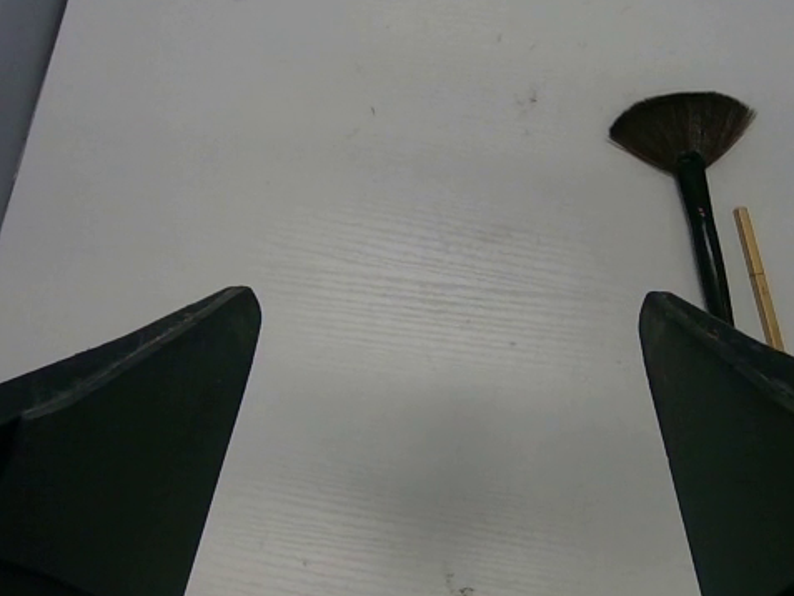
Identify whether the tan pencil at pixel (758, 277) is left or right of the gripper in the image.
Right
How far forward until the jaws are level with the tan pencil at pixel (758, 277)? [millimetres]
132 millimetres
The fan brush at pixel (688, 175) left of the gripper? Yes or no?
No
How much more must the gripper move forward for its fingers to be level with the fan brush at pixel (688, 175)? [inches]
7.0 inches
